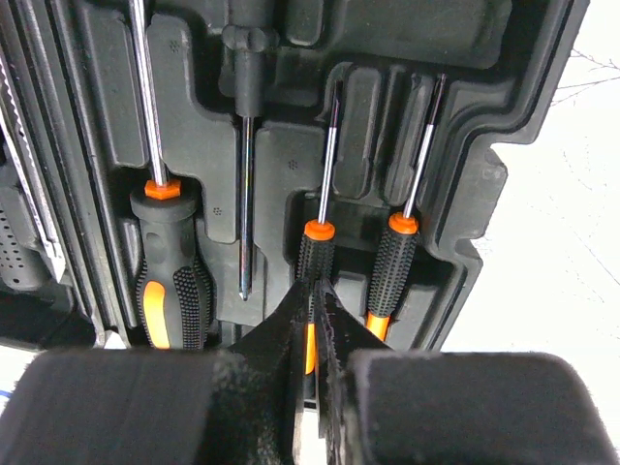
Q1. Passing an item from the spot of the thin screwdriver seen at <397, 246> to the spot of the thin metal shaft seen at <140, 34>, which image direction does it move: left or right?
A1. Left.

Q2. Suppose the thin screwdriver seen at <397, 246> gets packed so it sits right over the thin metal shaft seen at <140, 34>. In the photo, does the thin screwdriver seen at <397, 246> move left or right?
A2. Left.

